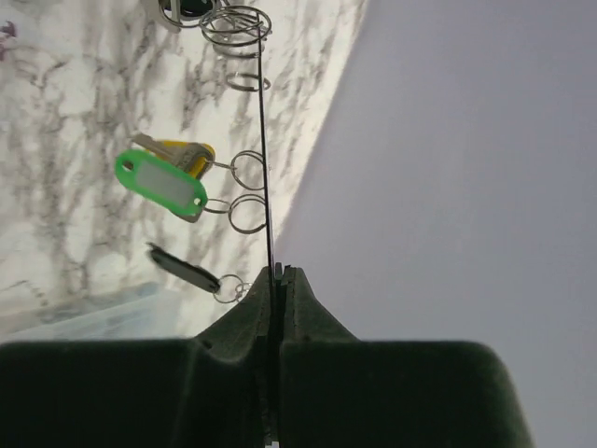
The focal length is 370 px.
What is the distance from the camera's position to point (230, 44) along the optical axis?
15.49 inches

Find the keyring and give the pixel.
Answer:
(248,170)

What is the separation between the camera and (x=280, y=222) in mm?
695

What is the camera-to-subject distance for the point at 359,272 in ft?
2.182

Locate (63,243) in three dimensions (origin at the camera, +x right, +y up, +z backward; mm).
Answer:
(-212, -15, -324)

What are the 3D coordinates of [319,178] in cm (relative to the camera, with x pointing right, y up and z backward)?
(3.4, 9.1, -69.4)

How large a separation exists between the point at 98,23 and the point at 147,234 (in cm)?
21.2

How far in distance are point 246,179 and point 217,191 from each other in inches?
2.37

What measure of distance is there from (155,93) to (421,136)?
43.2cm

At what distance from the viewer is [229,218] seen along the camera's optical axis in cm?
53.6

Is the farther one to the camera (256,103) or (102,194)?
(256,103)

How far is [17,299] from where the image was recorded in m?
0.309

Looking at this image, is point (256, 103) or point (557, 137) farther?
point (557, 137)

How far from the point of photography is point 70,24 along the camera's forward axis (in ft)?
0.846

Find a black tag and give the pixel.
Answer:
(184, 268)

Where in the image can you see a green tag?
(160, 183)

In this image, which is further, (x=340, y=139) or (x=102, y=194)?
(x=340, y=139)

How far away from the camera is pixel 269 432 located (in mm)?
74

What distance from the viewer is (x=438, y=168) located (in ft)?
1.967

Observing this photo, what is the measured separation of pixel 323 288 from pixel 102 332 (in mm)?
420

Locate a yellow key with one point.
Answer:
(183,151)
